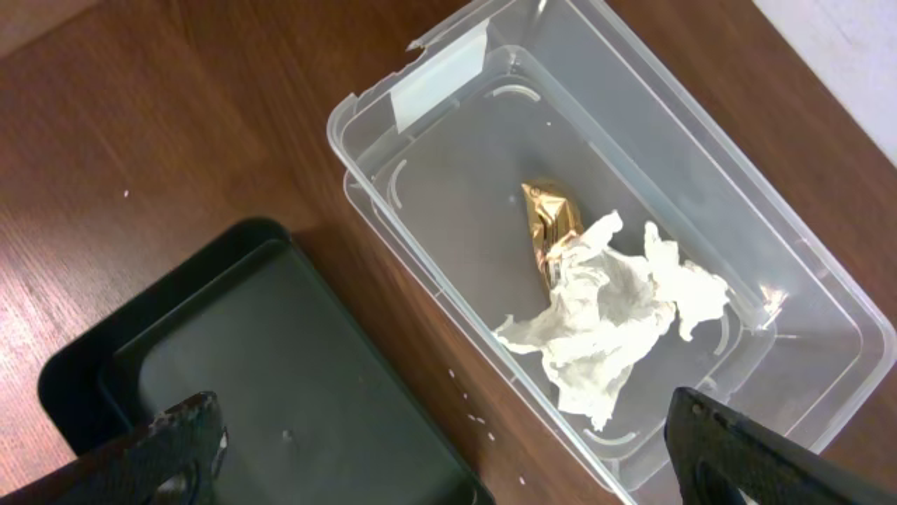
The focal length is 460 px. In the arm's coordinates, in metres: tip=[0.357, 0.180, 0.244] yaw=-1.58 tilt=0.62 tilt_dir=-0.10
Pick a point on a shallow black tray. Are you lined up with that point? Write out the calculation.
Shallow black tray: at (241, 330)
Spot straight below the gripper: (425, 350)
Offset right in the picture ≈ -0.136 m
Offset up in the picture ≈ 0.013 m
Picture right, in the arm's axes = (cos(yaw), sin(yaw)) = (cos(-1.58), sin(-1.58)) = (-0.009, -1.000)
Picture up, in the arm's axes = (-sin(yaw), cos(yaw)) = (1.000, -0.009)
Move = offset right × picture right + offset up × picture up = -0.136 × (-0.009, -1.000) + 0.013 × (1.000, -0.009) = (0.014, 0.136) m
New position = tip + move = (0.357, 0.180) + (0.014, 0.136) = (0.371, 0.316) m
Distance to move = √(0.014² + 0.136²) = 0.137 m
Lined up (within 0.02 m)? 0.137 ≥ 0.02, so no
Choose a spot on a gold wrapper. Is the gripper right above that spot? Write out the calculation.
Gold wrapper: at (552, 212)
Spot straight below the gripper: (425, 350)
Offset right in the picture ≈ 0.090 m
Offset up in the picture ≈ 0.101 m
Picture right, in the arm's axes = (cos(yaw), sin(yaw)) = (cos(-1.58), sin(-1.58)) = (-0.009, -1.000)
Picture up, in the arm's axes = (-sin(yaw), cos(yaw)) = (1.000, -0.009)
Move = offset right × picture right + offset up × picture up = 0.090 × (-0.009, -1.000) + 0.101 × (1.000, -0.009) = (0.100, -0.091) m
New position = tip + move = (0.357, 0.180) + (0.100, -0.091) = (0.457, 0.089) m
Distance to move = √(0.100² + (-0.091)²) = 0.135 m
Lined up (within 0.02 m)? 0.135 ≥ 0.02, so no
